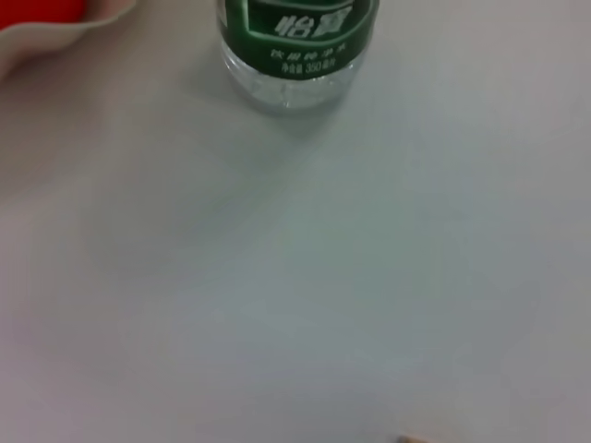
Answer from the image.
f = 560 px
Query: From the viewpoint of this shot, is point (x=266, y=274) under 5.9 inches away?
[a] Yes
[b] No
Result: b
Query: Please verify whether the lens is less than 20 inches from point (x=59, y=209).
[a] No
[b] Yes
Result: b
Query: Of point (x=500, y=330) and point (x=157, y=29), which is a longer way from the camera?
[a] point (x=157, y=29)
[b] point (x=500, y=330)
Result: a
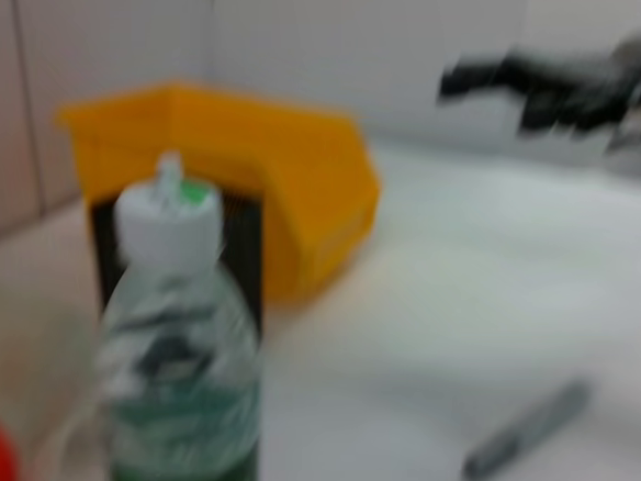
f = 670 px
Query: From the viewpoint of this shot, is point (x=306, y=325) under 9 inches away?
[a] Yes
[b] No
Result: b
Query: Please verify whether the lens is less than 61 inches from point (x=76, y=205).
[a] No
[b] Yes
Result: b
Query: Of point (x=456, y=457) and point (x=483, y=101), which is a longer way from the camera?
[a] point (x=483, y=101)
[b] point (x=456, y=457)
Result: a
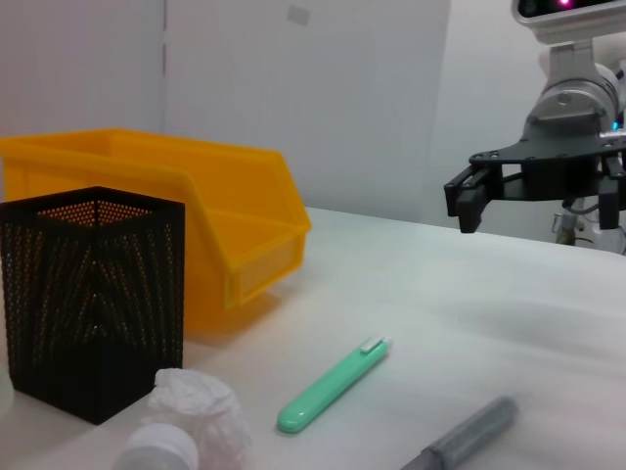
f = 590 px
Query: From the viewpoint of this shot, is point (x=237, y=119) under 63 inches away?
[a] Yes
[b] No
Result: a
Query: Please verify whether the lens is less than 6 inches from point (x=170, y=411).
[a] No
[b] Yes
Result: a
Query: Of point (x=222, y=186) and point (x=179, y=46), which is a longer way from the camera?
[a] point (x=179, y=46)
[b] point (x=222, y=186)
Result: a
